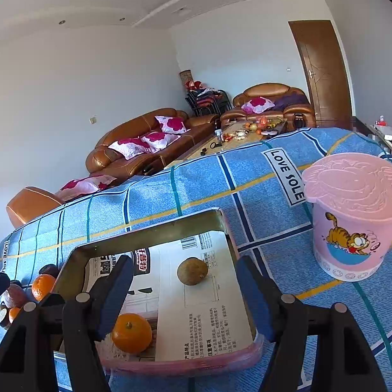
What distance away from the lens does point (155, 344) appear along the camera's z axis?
0.131 metres

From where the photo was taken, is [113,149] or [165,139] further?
[165,139]

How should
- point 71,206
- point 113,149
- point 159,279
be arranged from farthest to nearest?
point 113,149 > point 71,206 > point 159,279

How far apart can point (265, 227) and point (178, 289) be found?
0.121m

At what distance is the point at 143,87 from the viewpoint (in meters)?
2.999

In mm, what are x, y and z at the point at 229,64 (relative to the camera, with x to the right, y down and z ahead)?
(727, -2698, 3305)

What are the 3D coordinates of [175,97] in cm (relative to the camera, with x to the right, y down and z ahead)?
(-40.2, -202.4, 364.4)

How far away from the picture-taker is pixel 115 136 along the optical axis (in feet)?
7.884

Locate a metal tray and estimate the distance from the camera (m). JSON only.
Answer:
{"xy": [149, 233], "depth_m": 0.221}

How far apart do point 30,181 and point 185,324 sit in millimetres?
2458

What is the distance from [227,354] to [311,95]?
13.737 ft

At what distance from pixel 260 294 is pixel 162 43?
15.456ft

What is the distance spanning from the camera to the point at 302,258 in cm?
17.1

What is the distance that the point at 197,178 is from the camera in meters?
0.276

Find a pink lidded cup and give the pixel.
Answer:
(354, 214)

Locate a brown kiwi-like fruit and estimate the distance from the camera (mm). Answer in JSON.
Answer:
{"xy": [192, 271], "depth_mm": 172}

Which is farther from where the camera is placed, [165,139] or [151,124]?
[151,124]

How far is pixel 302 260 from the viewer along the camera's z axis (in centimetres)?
16.9

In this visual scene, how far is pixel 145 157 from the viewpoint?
202.0 centimetres

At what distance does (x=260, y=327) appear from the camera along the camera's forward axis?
66 millimetres
